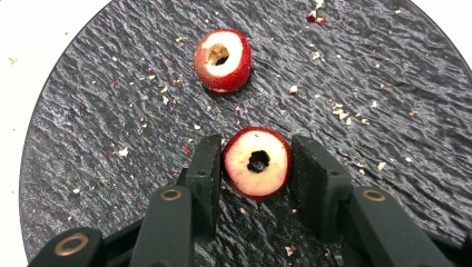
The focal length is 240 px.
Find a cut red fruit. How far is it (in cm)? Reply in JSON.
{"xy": [222, 55], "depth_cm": 11.5}
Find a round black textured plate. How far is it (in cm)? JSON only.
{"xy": [391, 63], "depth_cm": 10.8}
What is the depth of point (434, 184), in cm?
9.7
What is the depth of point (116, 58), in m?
0.132
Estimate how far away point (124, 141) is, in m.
0.128
